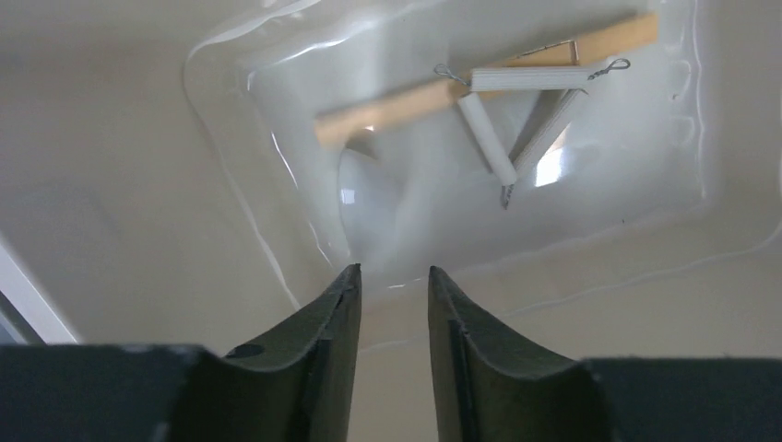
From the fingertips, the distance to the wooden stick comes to 10.8 centimeters.
